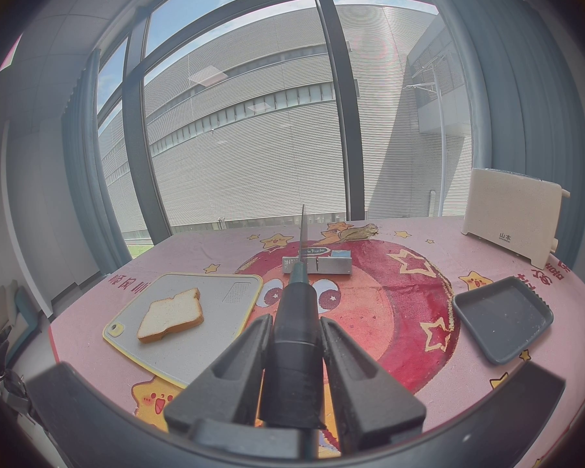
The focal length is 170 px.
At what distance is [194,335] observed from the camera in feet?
0.560

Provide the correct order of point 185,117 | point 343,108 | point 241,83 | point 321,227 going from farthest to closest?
1. point 185,117
2. point 241,83
3. point 343,108
4. point 321,227

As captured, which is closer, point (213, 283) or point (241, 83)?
point (213, 283)

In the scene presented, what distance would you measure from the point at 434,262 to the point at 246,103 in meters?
1.028

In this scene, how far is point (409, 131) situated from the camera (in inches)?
23.67

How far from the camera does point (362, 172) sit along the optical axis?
0.643 meters

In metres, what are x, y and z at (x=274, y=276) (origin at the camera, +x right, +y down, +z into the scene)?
(-0.031, 0.072, 0.279)

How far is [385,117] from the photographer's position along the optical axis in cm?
60.5

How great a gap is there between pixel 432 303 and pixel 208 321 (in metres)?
0.289

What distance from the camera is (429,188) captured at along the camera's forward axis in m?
0.679

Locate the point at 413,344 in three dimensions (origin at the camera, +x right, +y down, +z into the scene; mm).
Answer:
(121, 112, 128)

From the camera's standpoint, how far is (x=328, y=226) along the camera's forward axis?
45.7cm

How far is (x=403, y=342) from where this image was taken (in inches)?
5.23

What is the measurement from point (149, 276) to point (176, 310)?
21.1 centimetres

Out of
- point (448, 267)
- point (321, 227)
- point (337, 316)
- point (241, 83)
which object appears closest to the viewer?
point (337, 316)

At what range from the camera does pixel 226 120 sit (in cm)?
79.8

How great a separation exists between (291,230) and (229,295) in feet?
0.894

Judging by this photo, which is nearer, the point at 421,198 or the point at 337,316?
the point at 337,316

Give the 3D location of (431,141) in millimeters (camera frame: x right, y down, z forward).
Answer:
(662, -441, 586)

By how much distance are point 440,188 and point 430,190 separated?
6.3 cm

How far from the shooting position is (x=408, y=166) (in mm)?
665

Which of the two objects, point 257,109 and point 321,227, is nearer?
point 321,227

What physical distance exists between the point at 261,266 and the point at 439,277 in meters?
0.305
